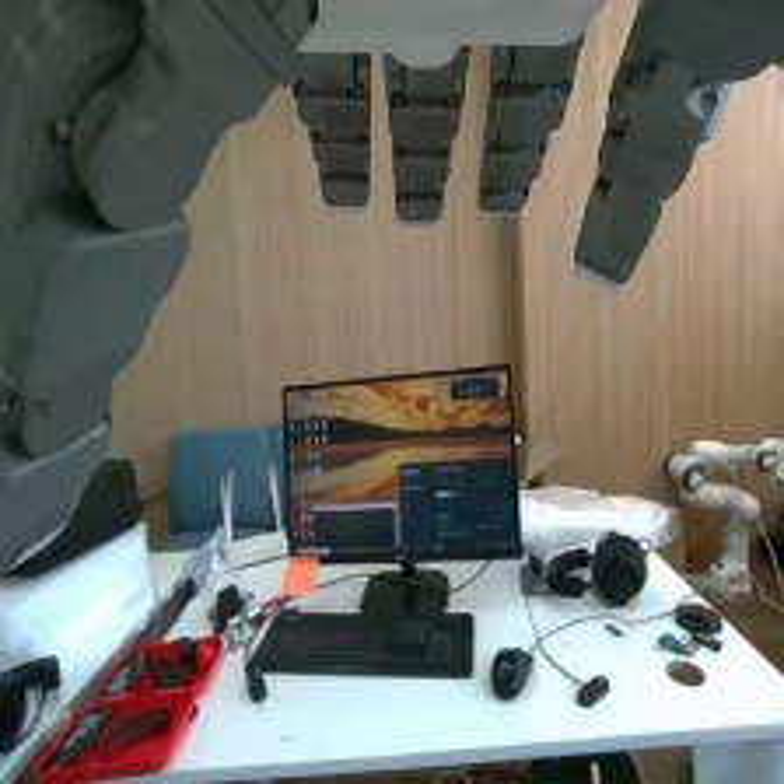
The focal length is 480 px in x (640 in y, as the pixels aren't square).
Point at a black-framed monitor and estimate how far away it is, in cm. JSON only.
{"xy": [400, 470], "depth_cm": 110.9}
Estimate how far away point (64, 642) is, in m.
1.050
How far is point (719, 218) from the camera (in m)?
2.606
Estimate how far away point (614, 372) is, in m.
2.606
